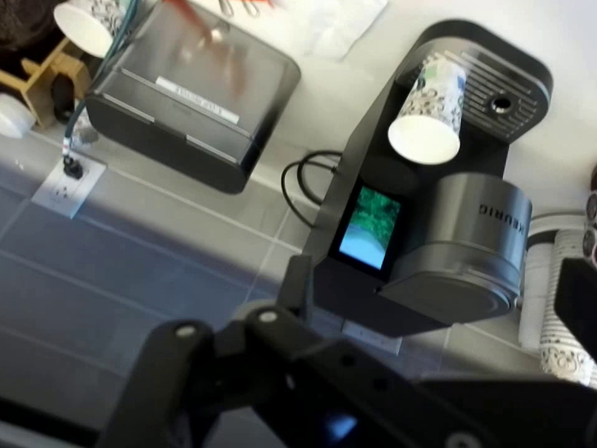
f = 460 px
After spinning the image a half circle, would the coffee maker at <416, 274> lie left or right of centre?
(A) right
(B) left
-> B
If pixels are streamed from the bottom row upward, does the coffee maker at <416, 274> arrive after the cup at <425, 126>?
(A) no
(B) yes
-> A
